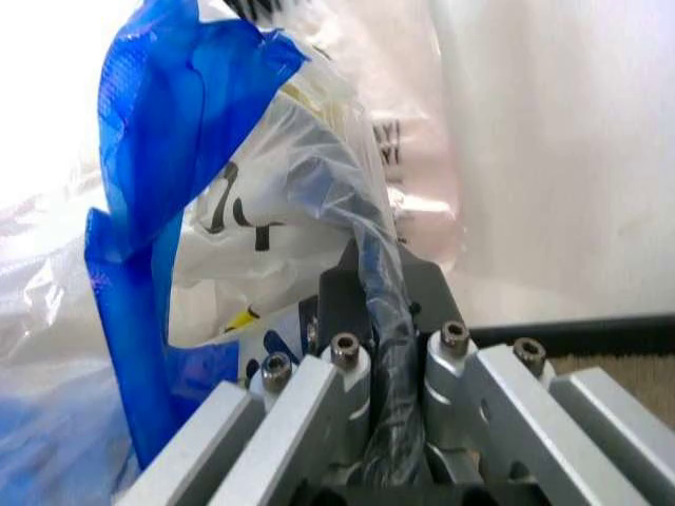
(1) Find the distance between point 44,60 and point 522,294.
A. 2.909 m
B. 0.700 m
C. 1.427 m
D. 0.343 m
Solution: B
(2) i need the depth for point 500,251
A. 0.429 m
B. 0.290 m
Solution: A
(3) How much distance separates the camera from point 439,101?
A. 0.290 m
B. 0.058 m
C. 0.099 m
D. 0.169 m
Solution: A
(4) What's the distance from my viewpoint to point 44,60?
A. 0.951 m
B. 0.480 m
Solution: B
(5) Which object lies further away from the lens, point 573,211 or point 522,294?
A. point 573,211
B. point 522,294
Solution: B
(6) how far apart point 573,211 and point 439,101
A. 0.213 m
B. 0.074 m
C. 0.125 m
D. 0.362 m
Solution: A
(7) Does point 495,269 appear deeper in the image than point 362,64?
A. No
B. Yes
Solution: B
